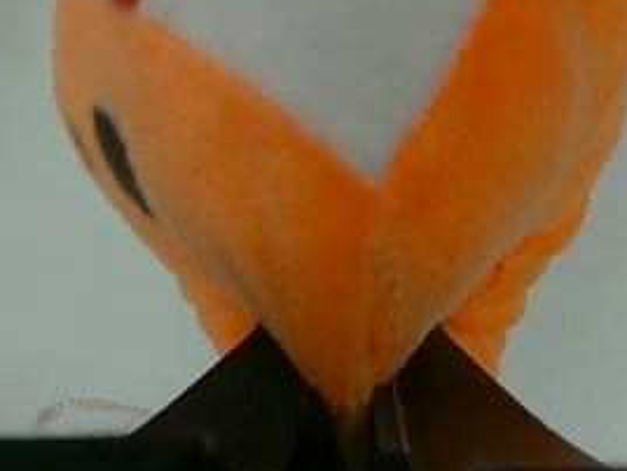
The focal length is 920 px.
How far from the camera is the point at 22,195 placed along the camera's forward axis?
0.555 m

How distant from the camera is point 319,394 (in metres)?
0.092

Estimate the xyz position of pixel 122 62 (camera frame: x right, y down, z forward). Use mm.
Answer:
(-20, -18, 95)

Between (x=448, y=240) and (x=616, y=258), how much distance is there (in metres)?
0.366

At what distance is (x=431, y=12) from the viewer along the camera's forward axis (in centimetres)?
8.6

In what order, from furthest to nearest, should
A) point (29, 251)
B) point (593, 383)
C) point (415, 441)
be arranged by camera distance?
point (29, 251) → point (593, 383) → point (415, 441)

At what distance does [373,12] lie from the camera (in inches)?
3.38

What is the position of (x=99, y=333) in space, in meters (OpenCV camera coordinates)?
(-0.123, 0.056, 0.537)

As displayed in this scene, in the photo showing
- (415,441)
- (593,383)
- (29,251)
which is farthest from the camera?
(29,251)

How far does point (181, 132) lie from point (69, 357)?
0.481 m

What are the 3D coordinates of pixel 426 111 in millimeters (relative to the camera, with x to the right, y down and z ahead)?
(11, -12, 85)

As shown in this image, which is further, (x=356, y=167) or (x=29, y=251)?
(x=29, y=251)

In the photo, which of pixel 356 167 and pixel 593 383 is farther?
pixel 593 383

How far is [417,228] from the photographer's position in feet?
0.280

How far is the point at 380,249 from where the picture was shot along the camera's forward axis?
84 mm

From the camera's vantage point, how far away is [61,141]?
543 millimetres

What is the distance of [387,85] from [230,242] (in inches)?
0.83

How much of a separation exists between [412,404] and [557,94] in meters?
0.034

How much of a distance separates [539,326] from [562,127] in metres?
0.365

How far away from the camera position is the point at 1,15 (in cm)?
55.7

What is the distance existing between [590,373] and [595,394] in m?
0.010

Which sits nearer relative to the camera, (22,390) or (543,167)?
(543,167)

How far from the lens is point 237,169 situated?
3.40 inches
